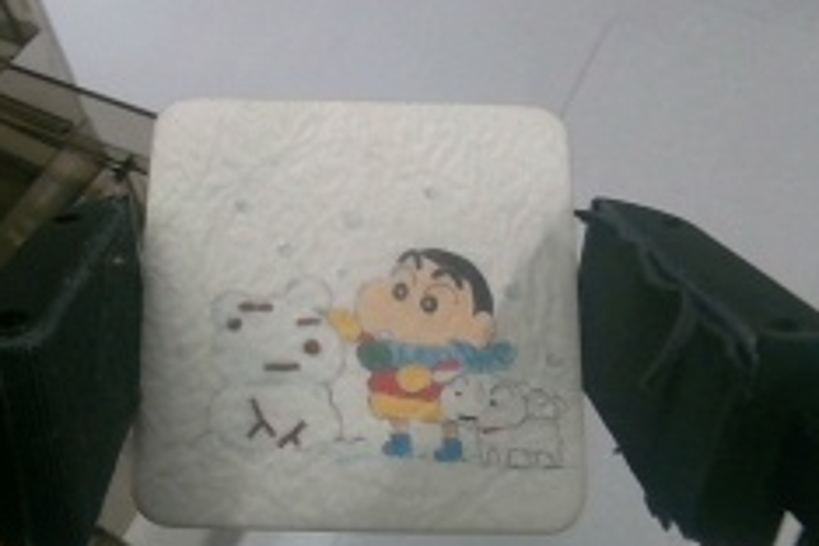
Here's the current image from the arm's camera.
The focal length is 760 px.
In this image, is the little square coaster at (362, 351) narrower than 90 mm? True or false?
true
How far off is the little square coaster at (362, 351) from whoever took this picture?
Roughly 3.5 in from the viewpoint.
